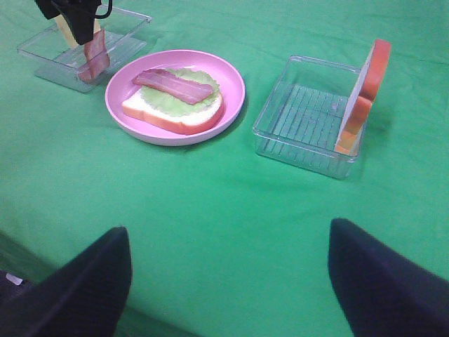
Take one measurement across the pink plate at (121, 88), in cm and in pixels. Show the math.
Physical size ≈ 20.2 cm
Edges: (105, 97), (244, 97)
Size in the image = 244 - 105 = 139 px
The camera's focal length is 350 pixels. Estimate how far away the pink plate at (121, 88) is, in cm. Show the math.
Depth = focal length * physical size / size in the image = 350 * 20.2 / 139 = 50.9 cm
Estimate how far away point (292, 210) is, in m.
0.42
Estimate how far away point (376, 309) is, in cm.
8.9
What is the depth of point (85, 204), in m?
0.42
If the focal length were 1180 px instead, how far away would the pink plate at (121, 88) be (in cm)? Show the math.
Depth = focal length * physical size / size in the image = 1180 * 20.2 / 139 = 171.5 cm
